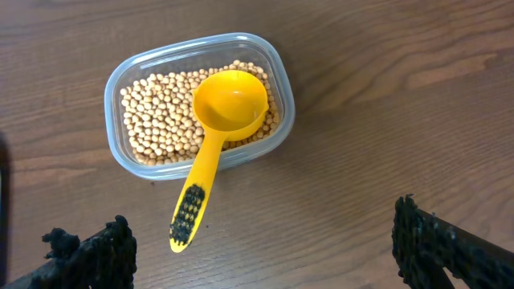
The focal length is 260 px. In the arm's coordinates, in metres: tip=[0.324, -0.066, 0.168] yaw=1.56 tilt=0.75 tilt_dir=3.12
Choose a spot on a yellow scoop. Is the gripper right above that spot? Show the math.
Yellow scoop: pixel (230, 107)
Where the gripper would land: (254, 233)
Error right in the image: about -0.022 m
Error up in the image: about 0.112 m
Image right, in the arm's axes = (cos(yaw), sin(yaw)) = (cos(1.56), sin(1.56)) = (0.011, 1.000)
Image up, in the arm's axes = (-sin(yaw), cos(yaw)) = (-1.000, 0.011)
Move = error right * image right + error up * image up = -0.022 * (0.011, 1.000) + 0.112 * (-1.000, 0.011) = (-0.112, -0.021) m
New position = tip + move = (0.324, -0.066) + (-0.112, -0.021) = (0.212, -0.087) m
Length of the move = sqrt((-0.112)^2 + (-0.021)^2) = 0.114 m
Lined up (within 0.02 m)? 0.114 >= 0.02, so no
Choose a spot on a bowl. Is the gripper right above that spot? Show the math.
Bowl: pixel (211, 51)
Where the gripper would land: (254, 233)
Error right in the image: about -0.041 m
Error up in the image: about 0.163 m
Image right, in the arm's axes = (cos(yaw), sin(yaw)) = (cos(1.56), sin(1.56)) = (0.011, 1.000)
Image up, in the arm's axes = (-sin(yaw), cos(yaw)) = (-1.000, 0.011)
Move = error right * image right + error up * image up = -0.041 * (0.011, 1.000) + 0.163 * (-1.000, 0.011) = (-0.163, -0.039) m
New position = tip + move = (0.324, -0.066) + (-0.163, -0.039) = (0.161, -0.105) m
Length of the move = sqrt((-0.163)^2 + (-0.039)^2) = 0.168 m
Lined up (within 0.02 m)? 0.168 >= 0.02, so no
